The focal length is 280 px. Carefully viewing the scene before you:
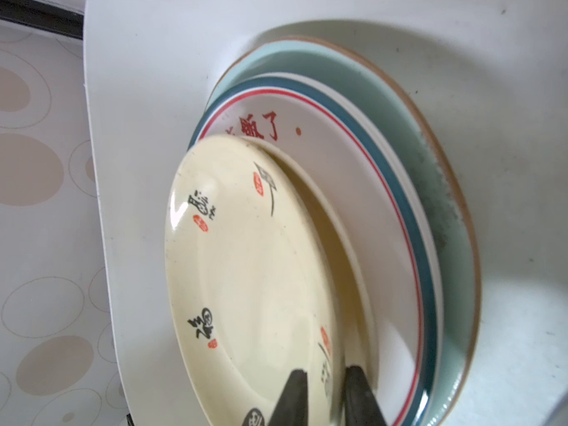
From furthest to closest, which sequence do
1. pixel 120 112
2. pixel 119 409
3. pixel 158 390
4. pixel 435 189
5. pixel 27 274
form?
pixel 119 409 > pixel 27 274 > pixel 158 390 > pixel 120 112 > pixel 435 189

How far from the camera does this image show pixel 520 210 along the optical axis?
3.25 inches

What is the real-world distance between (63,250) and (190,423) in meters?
0.49

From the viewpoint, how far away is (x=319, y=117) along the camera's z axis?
4.26 inches

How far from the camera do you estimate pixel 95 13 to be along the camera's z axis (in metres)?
0.15

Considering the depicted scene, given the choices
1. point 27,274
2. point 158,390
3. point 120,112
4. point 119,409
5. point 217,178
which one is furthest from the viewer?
point 119,409

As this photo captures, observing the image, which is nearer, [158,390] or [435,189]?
[435,189]

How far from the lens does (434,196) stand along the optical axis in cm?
8.5

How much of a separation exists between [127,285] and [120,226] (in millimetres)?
40

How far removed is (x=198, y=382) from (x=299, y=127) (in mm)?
159

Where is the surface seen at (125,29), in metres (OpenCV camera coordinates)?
(-0.078, -0.087, 0.160)

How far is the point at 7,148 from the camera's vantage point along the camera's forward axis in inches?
19.95

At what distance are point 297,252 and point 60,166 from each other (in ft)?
1.92

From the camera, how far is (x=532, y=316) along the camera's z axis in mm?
83

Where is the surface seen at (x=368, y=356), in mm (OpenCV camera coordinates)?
(30, 48, 96)

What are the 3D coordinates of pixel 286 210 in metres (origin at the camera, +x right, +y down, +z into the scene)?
(0.002, -0.001, 0.112)

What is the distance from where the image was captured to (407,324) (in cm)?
9.0

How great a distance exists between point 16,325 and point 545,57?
28.99 inches

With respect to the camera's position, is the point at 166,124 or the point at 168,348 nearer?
the point at 166,124

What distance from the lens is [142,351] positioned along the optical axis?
228mm

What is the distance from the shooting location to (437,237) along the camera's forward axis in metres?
0.09

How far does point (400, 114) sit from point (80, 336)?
716 mm

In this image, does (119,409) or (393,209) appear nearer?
(393,209)
